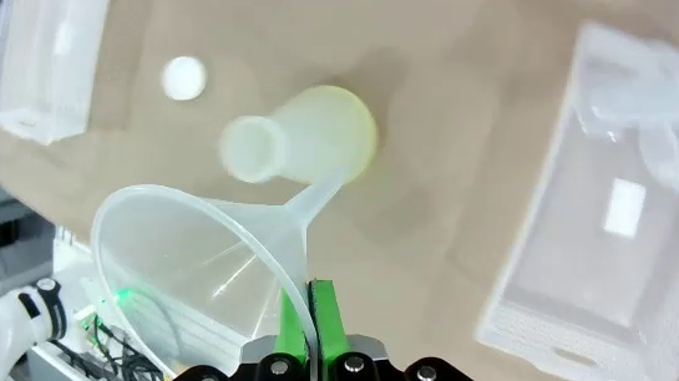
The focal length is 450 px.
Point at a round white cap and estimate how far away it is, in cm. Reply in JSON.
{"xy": [183, 74], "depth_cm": 52.7}
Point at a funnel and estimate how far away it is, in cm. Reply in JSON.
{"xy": [194, 269], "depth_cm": 17.7}
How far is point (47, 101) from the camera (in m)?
0.66
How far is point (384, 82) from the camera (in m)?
0.44
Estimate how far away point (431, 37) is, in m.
0.41
